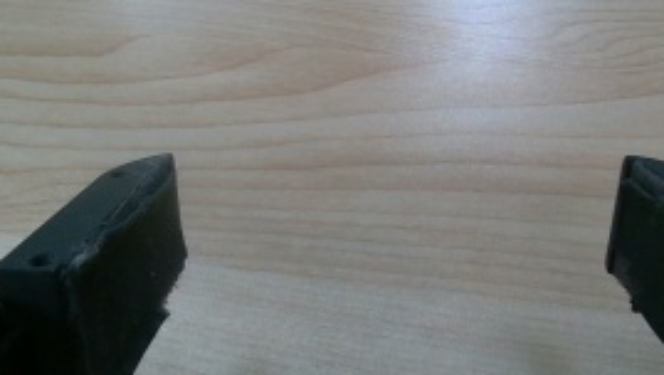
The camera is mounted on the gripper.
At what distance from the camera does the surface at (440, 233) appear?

5.3 in

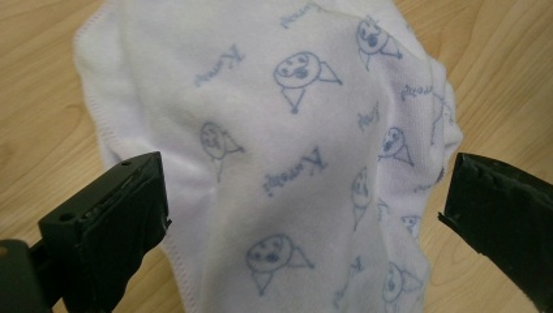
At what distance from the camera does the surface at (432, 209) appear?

7.7 in

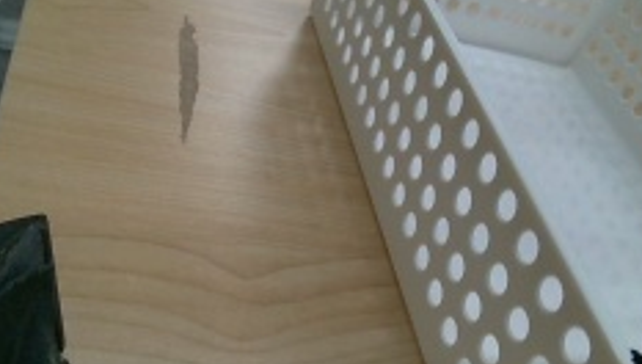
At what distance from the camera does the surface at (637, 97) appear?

15.0 in

